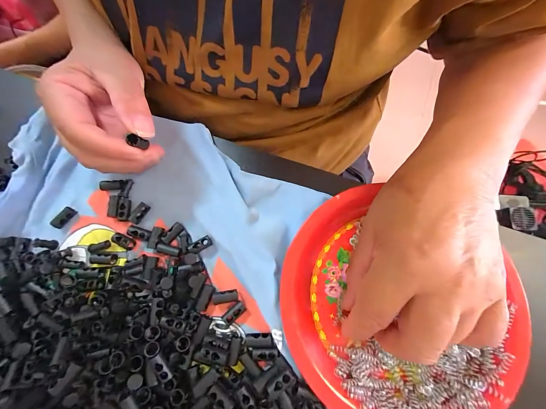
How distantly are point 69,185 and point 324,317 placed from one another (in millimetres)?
242

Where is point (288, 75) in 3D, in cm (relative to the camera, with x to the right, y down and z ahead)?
(1.2, -10.3, 19.8)

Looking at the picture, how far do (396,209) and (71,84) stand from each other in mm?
226

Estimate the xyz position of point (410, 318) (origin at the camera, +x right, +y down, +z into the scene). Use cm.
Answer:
(7.3, 6.1, 13.2)

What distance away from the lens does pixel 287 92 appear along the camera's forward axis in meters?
0.209

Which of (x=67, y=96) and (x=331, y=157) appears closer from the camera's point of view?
(x=67, y=96)

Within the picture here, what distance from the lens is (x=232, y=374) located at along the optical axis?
169 mm

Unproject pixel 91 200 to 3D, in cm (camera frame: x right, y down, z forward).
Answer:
(-15.6, -0.3, 21.2)

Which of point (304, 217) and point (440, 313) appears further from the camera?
point (304, 217)

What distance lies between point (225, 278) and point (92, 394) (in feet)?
0.357

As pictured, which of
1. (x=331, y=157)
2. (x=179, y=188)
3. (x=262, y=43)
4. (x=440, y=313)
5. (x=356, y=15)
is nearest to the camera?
(x=440, y=313)

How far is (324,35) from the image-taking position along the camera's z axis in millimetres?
174

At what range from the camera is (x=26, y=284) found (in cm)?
18.9

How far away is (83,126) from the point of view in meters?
0.163

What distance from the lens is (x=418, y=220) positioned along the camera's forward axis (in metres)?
0.131

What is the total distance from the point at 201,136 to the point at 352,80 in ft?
0.459

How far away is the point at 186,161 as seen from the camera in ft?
0.725

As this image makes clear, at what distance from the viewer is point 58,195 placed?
0.709 feet

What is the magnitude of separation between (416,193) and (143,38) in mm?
234

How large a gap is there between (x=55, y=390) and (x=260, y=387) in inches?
4.94

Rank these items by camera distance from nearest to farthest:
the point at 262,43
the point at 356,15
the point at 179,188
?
the point at 356,15, the point at 262,43, the point at 179,188

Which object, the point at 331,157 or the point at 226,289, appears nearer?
the point at 226,289

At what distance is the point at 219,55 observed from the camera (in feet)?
0.644
